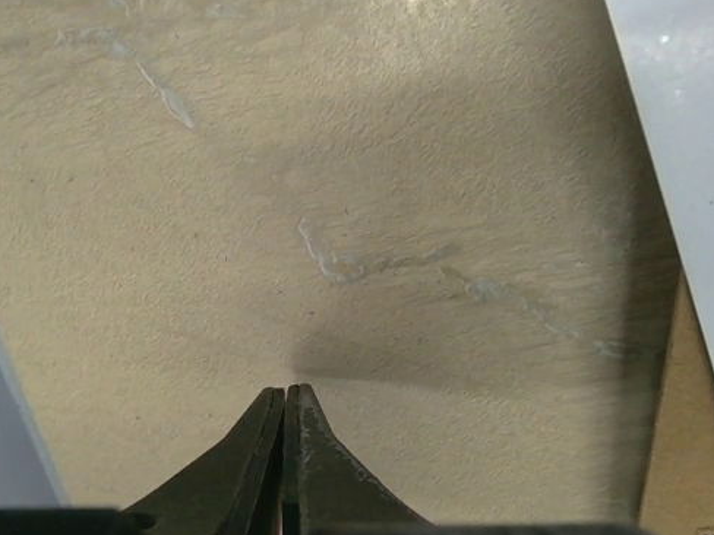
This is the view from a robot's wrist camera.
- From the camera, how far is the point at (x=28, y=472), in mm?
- About 213mm.
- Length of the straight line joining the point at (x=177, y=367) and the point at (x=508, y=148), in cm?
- Just about 10.4cm.
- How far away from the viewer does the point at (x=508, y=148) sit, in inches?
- The point at (x=508, y=148) sits about 4.8in away.
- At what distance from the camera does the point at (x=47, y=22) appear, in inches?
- I'd say 5.3in.
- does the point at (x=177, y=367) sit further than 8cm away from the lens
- Yes.
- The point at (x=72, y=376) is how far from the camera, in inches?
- It's roughly 7.1in from the lens.
